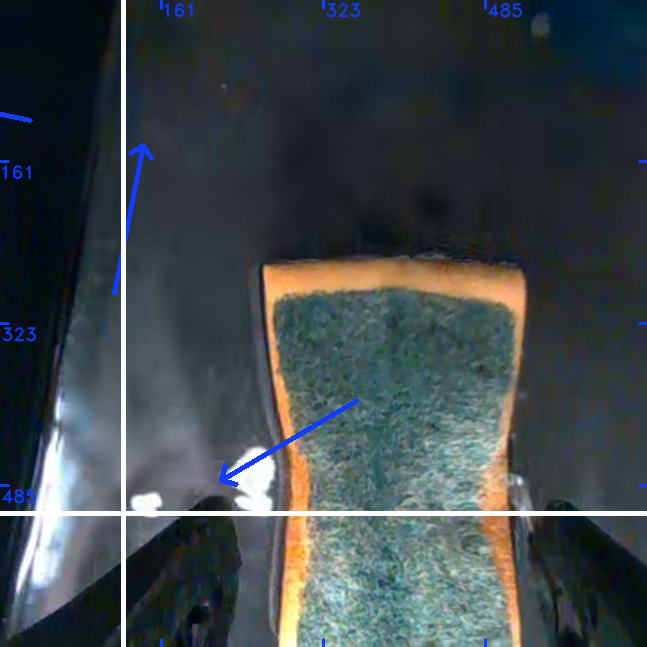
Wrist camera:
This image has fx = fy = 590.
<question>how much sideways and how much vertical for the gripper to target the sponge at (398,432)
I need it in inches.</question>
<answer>right by 0.1 inches and up by 0.2 inches</answer>
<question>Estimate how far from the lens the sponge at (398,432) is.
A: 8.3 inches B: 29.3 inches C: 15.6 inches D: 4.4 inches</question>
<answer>D: 4.4 inches</answer>
